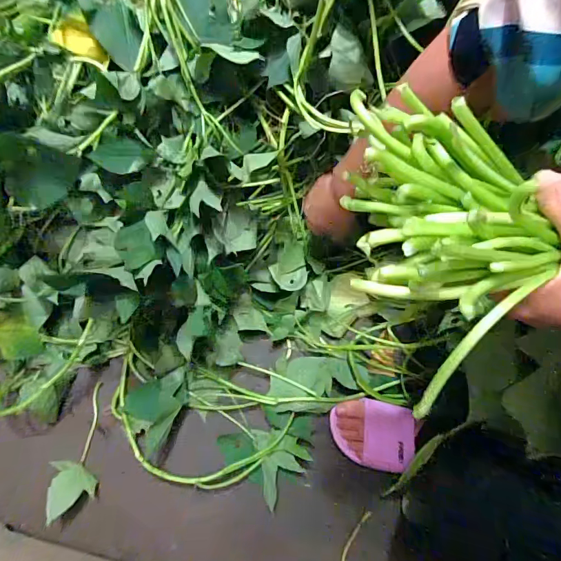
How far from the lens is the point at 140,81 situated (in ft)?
1.469

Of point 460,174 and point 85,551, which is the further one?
point 85,551

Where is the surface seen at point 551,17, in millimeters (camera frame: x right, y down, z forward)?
(157, -152, 225)

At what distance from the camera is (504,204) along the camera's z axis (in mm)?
200

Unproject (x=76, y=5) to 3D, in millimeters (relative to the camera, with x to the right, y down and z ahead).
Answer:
(-235, -316, 449)

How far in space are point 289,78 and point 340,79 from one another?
59mm

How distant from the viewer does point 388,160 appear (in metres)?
0.187

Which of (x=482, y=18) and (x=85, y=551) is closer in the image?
(x=482, y=18)

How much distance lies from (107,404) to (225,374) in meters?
0.187

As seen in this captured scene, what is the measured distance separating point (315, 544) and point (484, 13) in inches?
26.51

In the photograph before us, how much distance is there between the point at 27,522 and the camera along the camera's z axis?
54.1cm

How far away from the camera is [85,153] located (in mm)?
446

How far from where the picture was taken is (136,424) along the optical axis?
0.585 meters

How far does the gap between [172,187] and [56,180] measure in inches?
5.24

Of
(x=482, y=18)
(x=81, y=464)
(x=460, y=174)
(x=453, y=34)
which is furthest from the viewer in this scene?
(x=81, y=464)

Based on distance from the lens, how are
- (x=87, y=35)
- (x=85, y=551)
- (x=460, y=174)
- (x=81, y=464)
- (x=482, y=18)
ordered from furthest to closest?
(x=81, y=464), (x=85, y=551), (x=87, y=35), (x=482, y=18), (x=460, y=174)

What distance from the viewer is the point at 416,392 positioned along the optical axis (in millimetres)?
575

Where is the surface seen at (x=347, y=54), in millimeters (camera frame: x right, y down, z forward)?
(78, -265, 457)

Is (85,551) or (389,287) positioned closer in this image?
(389,287)

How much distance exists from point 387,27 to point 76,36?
362 mm

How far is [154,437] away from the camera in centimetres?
53.8

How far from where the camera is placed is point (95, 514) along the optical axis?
56.4 cm

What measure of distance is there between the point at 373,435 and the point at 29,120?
2.193 feet
